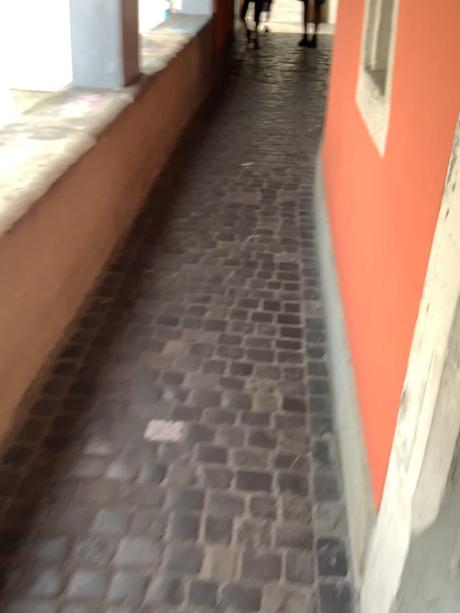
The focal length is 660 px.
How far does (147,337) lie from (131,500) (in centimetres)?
84

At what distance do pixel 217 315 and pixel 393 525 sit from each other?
1.52 m

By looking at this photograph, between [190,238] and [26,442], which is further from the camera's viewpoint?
[190,238]

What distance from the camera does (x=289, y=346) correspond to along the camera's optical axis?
99.3 inches

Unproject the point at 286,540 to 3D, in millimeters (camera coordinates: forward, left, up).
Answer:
(1722, -147, -616)

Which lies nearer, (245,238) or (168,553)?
(168,553)

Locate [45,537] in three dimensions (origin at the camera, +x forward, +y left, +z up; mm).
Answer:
(1707, 477, -598)

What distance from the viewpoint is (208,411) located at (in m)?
2.18

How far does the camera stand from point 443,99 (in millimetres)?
1124

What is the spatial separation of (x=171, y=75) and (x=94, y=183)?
210 centimetres

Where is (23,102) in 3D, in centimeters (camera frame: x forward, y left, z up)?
(314, 97, 96)

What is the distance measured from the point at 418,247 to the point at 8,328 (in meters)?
1.26

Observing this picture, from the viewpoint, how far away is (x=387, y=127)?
1655mm

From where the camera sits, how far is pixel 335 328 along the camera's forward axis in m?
2.30

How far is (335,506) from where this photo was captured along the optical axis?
1.80 meters

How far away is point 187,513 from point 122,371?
2.33 feet

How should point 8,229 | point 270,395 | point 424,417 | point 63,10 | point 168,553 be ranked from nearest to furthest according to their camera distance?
1. point 424,417
2. point 168,553
3. point 8,229
4. point 270,395
5. point 63,10

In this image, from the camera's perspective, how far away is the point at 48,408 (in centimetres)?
217

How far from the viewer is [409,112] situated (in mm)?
1422

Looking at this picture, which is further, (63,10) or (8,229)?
(63,10)

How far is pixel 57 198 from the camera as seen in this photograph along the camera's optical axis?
2342mm

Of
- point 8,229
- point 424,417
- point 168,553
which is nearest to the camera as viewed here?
point 424,417

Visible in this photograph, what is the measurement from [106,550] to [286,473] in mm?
563
